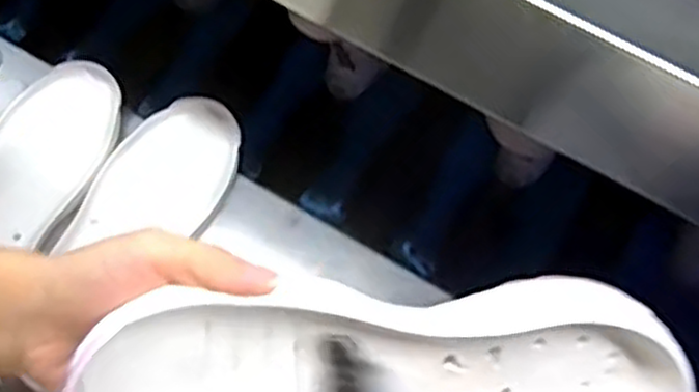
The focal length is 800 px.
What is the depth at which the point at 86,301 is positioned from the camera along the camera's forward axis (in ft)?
0.976

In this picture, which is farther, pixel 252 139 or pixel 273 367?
pixel 252 139

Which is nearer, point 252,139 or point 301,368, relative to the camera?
point 301,368

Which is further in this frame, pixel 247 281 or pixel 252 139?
pixel 252 139

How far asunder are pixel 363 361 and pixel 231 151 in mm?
362

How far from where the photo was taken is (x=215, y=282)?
30.5 centimetres

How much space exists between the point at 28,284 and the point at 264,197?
40.3cm

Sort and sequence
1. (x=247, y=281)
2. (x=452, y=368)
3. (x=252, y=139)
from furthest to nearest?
1. (x=252, y=139)
2. (x=452, y=368)
3. (x=247, y=281)

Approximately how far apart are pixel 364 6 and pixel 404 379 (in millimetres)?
435

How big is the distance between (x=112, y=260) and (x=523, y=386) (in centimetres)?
18.9

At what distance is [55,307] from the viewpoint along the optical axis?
0.979ft

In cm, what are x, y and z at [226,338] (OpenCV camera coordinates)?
(-5.0, 5.7, 31.9)

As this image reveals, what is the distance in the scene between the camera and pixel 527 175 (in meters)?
0.789

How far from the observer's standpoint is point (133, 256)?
0.302 metres

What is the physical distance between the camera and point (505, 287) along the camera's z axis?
0.370 metres

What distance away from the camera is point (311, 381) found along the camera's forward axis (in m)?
0.335

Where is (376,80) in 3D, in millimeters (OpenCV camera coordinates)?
(24, -112, 775)

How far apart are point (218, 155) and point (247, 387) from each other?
0.351 meters

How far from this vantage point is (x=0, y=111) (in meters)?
0.637

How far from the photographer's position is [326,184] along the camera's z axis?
0.743m

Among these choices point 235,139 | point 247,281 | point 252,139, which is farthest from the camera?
point 252,139

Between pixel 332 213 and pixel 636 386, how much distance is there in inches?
15.52

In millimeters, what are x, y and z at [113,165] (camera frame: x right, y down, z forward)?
(-199, -25, 647)
